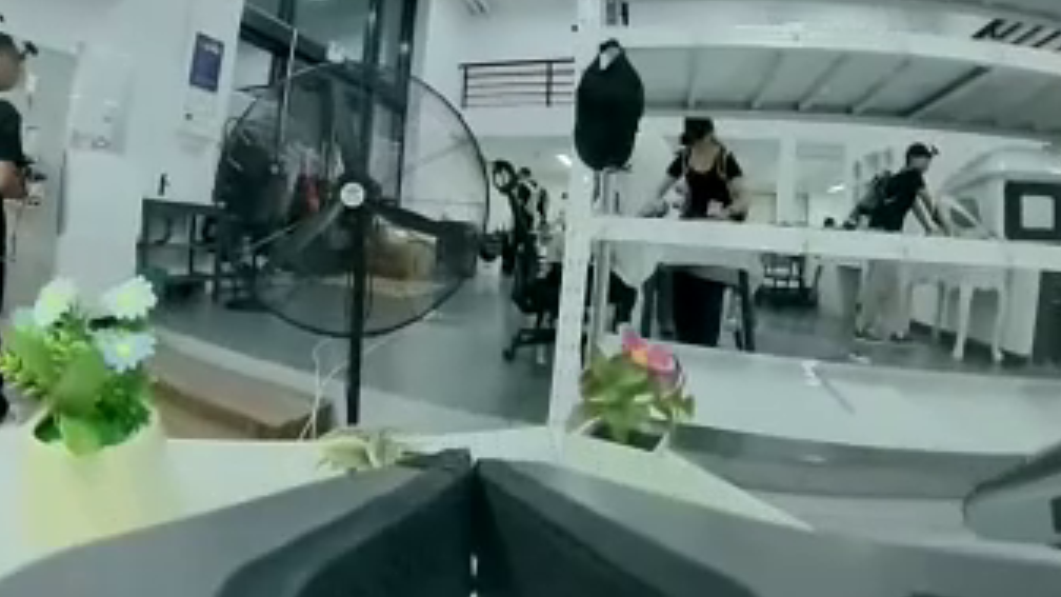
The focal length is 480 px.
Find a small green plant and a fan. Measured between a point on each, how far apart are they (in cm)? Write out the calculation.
Small green plant: pixel (80, 358), depth ≈ 24.4 cm
Fan: pixel (355, 194), depth ≈ 124.0 cm
Difference across the image ≈ 18.7 cm
Depth difference = 124.0 - 24.4 = 99.6 cm
Total distance = sqrt(difference across the image^2 + depth difference^2) = sqrt(18.7^2 + 99.6^2) = 101.3 cm
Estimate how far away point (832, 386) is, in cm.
102.9
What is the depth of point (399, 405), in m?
1.860
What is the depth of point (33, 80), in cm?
201.3
